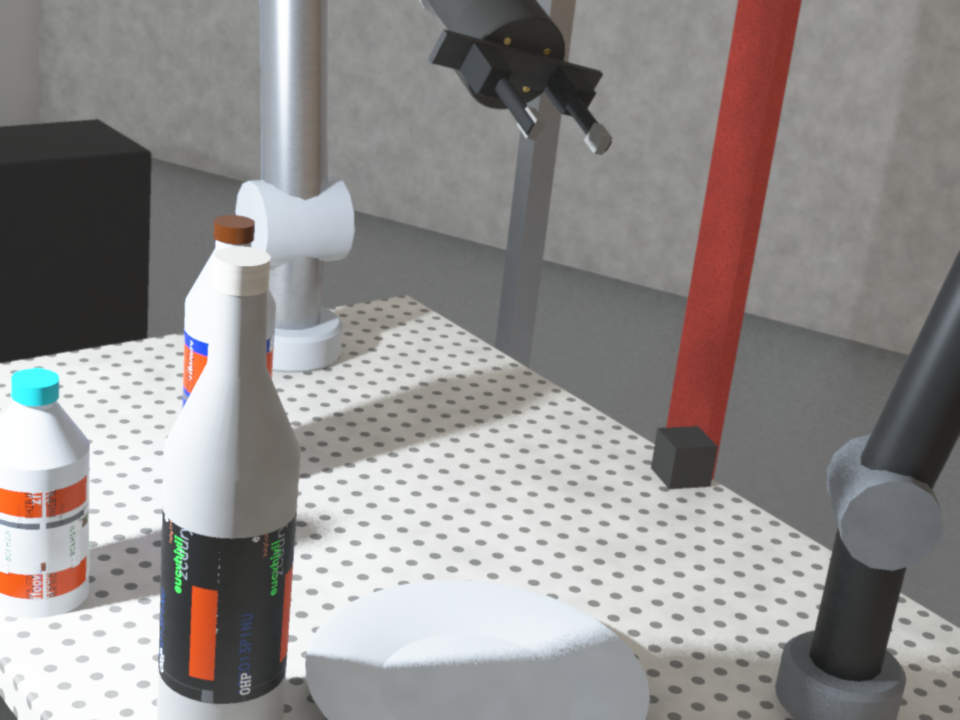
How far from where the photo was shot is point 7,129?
308.7cm

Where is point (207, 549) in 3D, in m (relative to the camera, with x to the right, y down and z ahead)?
(-0.150, 0.104, 0.858)

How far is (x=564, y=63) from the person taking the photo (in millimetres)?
1072

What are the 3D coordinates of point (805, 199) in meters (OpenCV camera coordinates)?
(0.874, -0.431, 4.181)

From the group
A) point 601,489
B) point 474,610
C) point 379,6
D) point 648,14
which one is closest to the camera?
point 474,610

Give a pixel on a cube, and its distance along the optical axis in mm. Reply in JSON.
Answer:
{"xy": [684, 457], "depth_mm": 1284}

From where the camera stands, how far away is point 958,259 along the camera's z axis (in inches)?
35.72

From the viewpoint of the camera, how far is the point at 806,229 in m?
4.206

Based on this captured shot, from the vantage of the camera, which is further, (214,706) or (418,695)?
(418,695)

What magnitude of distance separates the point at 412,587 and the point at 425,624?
0.034 m

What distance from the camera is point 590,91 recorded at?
1.057 m

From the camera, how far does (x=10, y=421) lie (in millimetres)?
991

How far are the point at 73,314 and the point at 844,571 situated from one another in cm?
236.3

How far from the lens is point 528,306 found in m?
2.646

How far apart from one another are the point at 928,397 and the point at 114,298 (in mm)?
2431

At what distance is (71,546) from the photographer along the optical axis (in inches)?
40.18

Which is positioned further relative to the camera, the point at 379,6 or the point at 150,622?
the point at 379,6

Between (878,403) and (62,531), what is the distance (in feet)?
10.234
